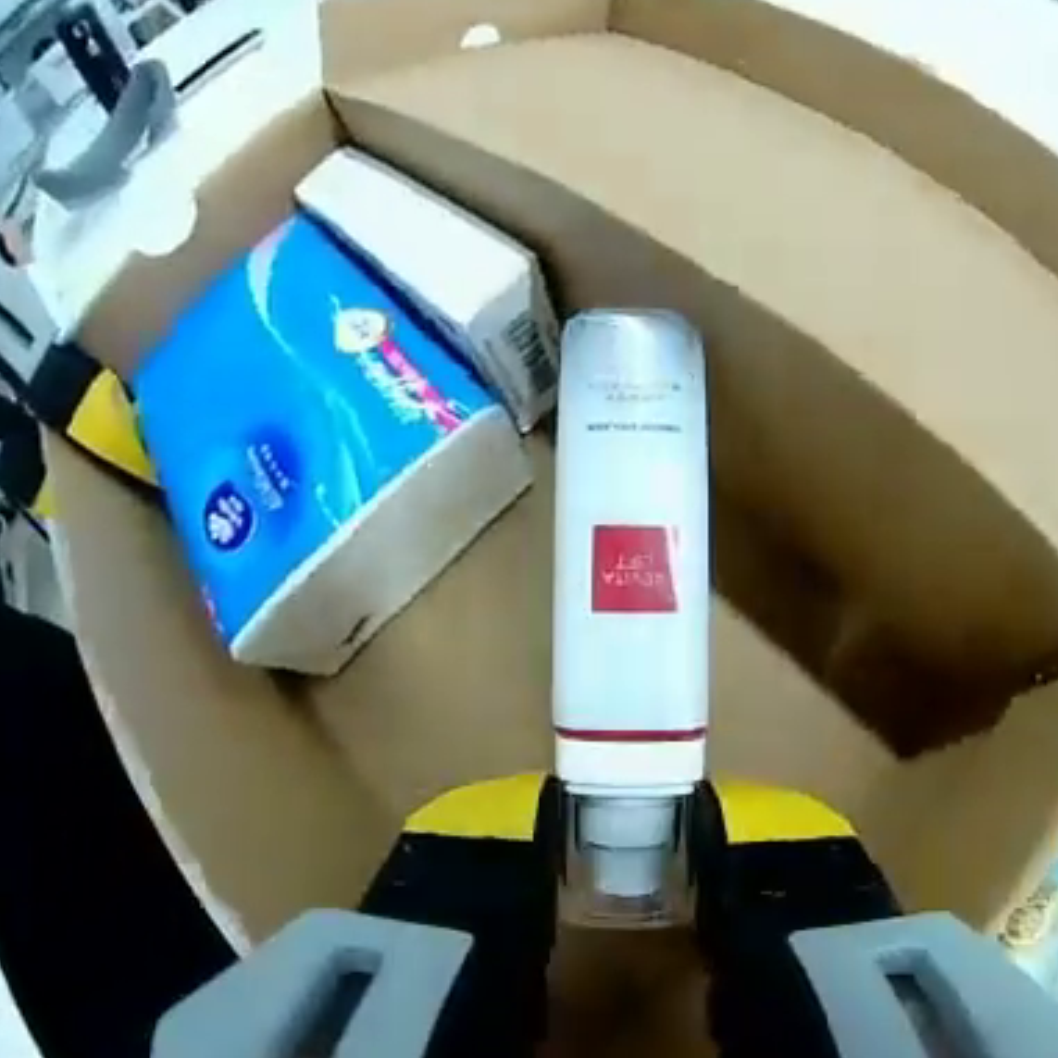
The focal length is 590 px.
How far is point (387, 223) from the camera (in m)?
0.152
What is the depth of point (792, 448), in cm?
12.4
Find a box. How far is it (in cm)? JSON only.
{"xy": [329, 451], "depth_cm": 13.4}
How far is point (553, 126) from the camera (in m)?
0.134
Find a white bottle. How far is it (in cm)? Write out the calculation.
Location: (631, 426)
Endpoints: (553, 617), (709, 617)
Span in the image = 709 - 553 = 156 px
Real span ≈ 2.9 cm
Depth = focal length × real span / span in the image = 590 × 2.9 / 156 = 11.0 cm
